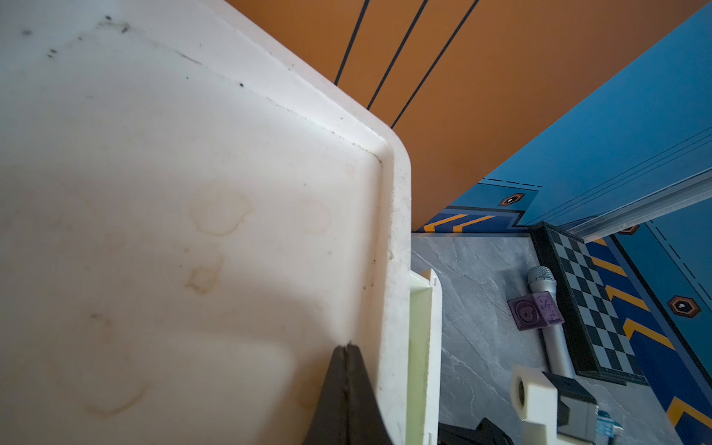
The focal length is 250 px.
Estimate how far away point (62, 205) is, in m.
0.08
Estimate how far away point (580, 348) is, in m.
0.51
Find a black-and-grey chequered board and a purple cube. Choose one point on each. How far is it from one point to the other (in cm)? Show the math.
Black-and-grey chequered board: pixel (614, 353), depth ≈ 51.8 cm
Purple cube: pixel (535, 309), depth ≈ 46.6 cm
Gap in the image plane ≈ 22.9 cm
Depth gap = 51.8 - 46.6 = 5.2 cm
Straight-line distance = √(gap in the image plane² + depth gap²) = √(22.9² + 5.2²) = 23.5 cm
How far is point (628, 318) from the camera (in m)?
0.65
